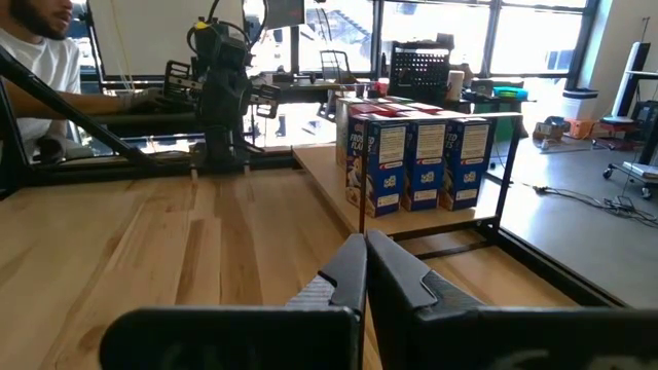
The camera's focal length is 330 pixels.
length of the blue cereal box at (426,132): 11.7 centimetres
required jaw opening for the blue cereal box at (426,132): 5.1 centimetres
